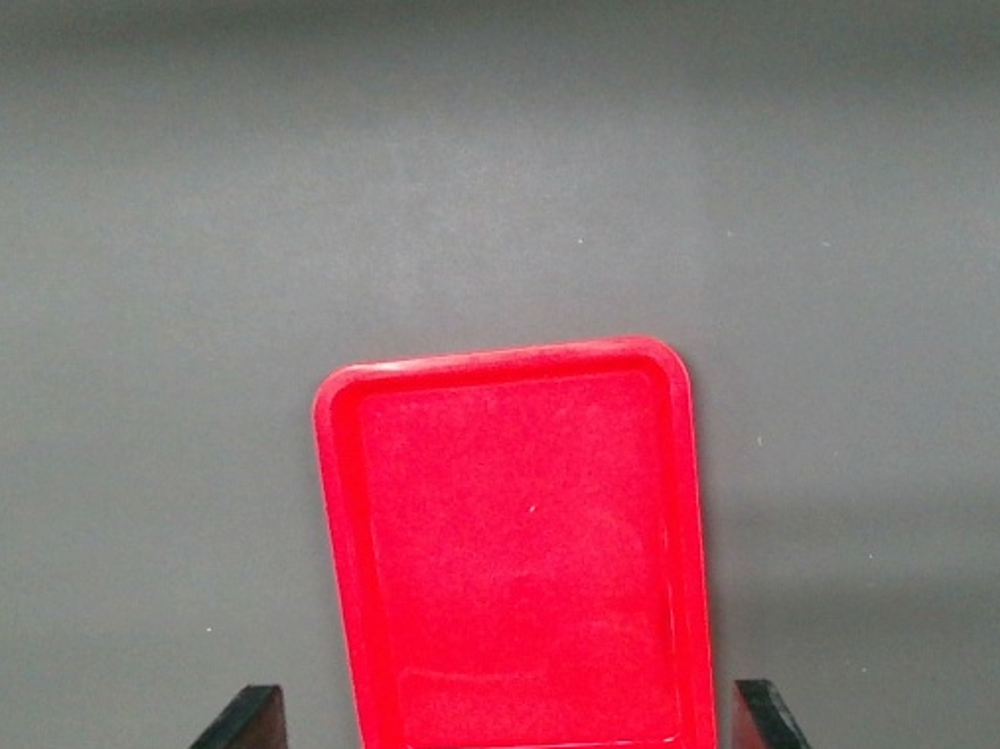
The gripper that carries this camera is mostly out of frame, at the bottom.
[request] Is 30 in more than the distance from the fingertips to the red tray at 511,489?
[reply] Yes.
